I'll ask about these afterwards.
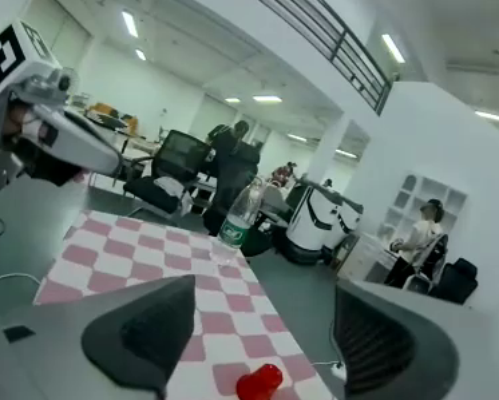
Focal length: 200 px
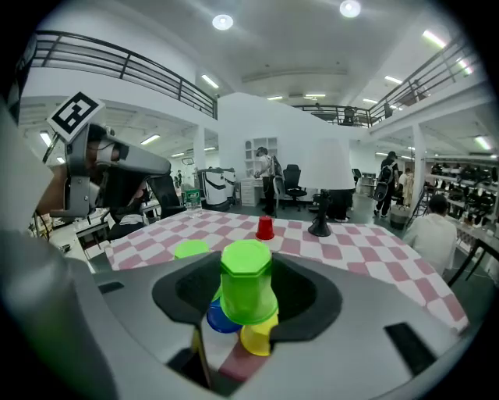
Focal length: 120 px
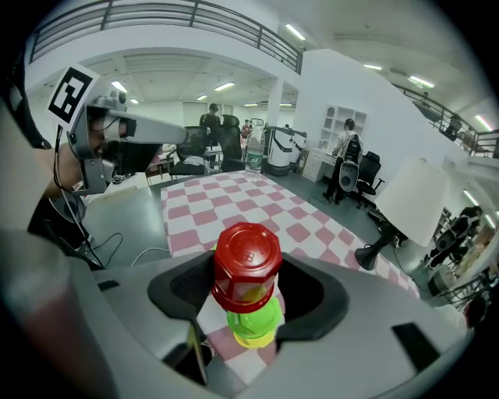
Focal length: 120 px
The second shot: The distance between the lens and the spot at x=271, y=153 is 3.11 metres.
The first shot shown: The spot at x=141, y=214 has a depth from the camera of 2.10 metres.
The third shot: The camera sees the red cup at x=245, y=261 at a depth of 0.07 metres.
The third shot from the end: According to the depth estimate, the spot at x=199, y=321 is 0.44 metres from the camera.
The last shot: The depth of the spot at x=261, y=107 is 5.47 metres.
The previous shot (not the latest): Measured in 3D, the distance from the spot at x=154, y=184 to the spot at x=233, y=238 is 1.42 metres.
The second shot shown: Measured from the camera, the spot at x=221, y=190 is 2.81 metres away.
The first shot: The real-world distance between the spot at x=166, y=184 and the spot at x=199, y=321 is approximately 1.64 metres.
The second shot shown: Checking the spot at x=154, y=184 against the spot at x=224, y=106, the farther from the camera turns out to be the spot at x=224, y=106.
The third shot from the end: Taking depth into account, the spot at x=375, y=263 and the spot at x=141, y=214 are 2.95 metres apart.
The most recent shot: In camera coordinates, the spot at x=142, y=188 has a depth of 1.86 metres.
